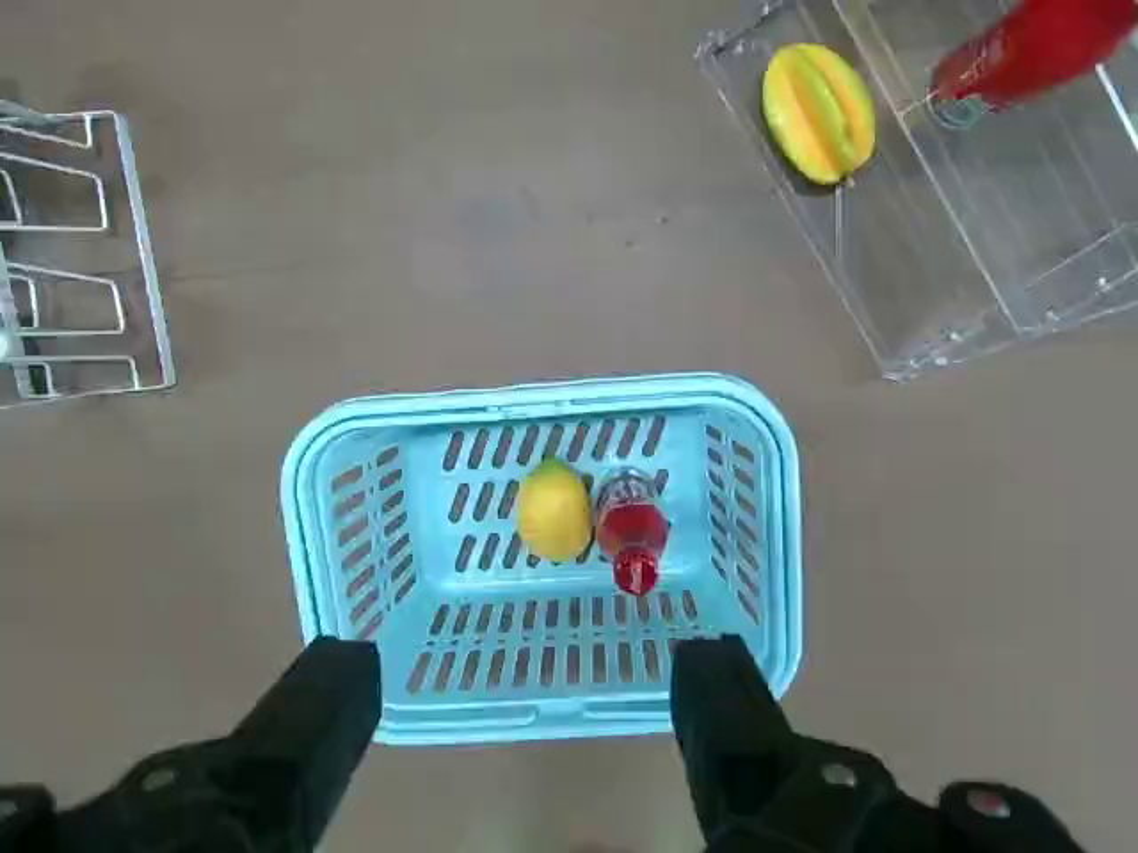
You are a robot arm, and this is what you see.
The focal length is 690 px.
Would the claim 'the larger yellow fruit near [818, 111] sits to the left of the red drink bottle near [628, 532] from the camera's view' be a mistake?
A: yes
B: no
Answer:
A
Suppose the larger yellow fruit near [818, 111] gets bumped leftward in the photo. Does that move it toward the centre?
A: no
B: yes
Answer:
B
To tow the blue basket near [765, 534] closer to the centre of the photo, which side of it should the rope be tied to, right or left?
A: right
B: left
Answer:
B
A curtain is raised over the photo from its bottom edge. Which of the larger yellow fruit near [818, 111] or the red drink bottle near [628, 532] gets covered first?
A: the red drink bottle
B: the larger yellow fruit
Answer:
A
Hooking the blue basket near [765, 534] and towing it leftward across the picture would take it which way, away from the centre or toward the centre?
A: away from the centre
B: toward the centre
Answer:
B
